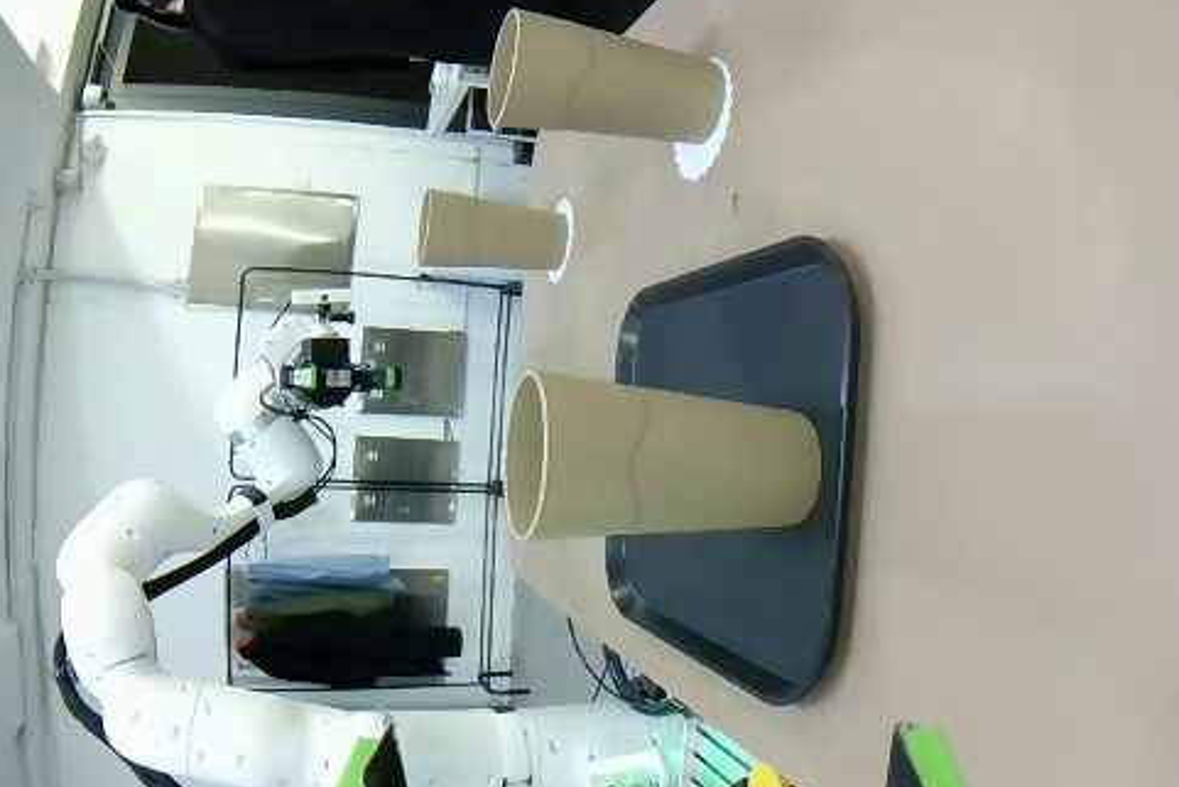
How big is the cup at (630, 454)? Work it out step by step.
Physical size ~ 17.1 cm
Endpoints: (506, 454), (819, 454)
Apparent size = 819 - 506 = 313 px
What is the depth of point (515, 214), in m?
0.926
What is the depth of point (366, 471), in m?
4.046
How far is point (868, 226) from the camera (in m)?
0.440
